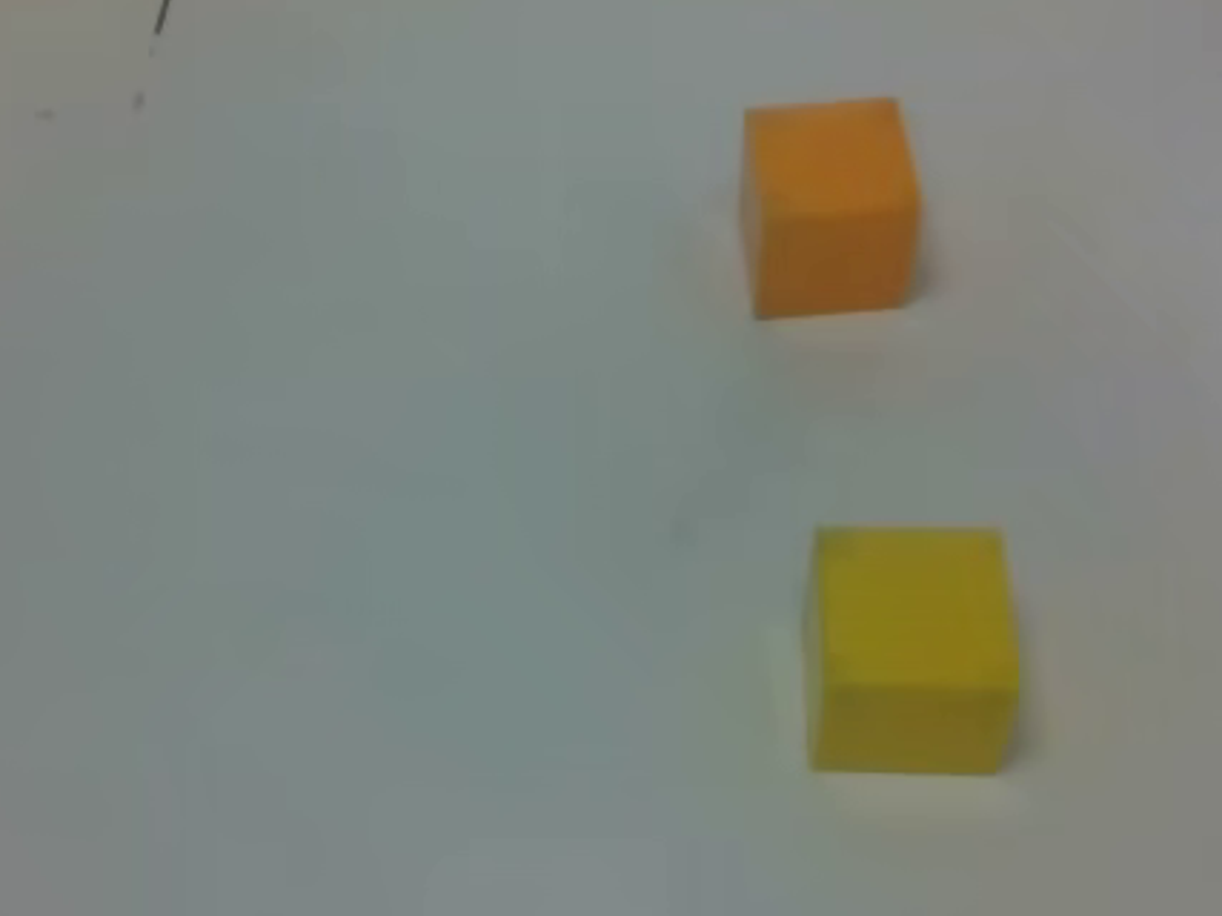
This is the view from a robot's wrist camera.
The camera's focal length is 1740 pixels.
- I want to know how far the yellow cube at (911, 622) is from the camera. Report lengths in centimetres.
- 34.7 centimetres from the camera.
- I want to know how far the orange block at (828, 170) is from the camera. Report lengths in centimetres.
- 42.8 centimetres from the camera.
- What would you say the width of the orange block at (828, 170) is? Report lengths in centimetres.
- 4.4 centimetres
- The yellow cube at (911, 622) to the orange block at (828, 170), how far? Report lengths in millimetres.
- ~133 millimetres
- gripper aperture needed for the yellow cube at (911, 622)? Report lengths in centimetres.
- I'd put it at 4.0 centimetres.
